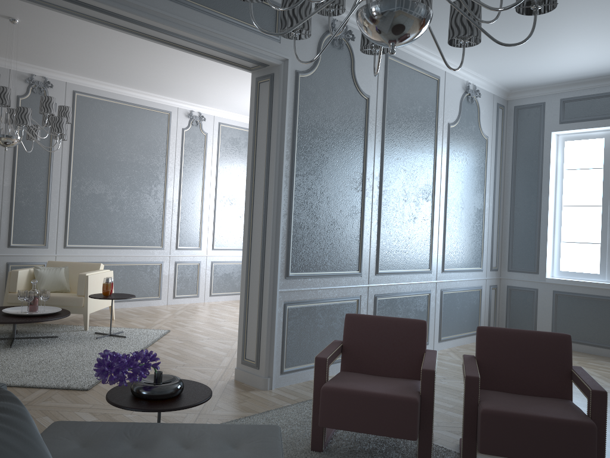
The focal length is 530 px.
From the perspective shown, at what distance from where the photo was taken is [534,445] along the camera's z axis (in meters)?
2.16

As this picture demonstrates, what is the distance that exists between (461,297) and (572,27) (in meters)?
2.63

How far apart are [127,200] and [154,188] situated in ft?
1.34

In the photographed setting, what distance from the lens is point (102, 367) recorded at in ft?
5.99

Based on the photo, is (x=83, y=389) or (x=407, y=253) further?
(x=407, y=253)

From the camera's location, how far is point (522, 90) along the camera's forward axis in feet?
19.0

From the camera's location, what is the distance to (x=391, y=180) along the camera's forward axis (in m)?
4.46

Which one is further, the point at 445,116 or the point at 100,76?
the point at 100,76

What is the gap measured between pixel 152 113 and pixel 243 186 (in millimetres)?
1747

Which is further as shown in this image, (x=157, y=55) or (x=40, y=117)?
(x=40, y=117)

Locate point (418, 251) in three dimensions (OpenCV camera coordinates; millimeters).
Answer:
(1024, 285, 4766)

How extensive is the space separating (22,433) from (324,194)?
2960 mm

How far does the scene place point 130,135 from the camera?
666cm

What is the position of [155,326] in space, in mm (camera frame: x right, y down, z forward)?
(-1568, 1120, 5550)

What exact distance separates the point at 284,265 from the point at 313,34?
1.65 m

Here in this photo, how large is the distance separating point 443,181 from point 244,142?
3744 millimetres

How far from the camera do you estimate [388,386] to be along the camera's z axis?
2.50 m

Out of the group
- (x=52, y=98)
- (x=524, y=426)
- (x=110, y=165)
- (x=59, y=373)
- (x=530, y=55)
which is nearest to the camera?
(x=524, y=426)

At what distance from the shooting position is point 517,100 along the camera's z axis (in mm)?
5892

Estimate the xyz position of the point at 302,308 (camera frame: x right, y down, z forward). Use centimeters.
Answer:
(-1, 63, 375)

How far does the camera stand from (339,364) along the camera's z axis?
4034mm

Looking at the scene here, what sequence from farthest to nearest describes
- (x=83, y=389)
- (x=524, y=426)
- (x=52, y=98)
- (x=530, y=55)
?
(x=530, y=55) → (x=52, y=98) → (x=83, y=389) → (x=524, y=426)

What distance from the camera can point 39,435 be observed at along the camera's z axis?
1.14 m
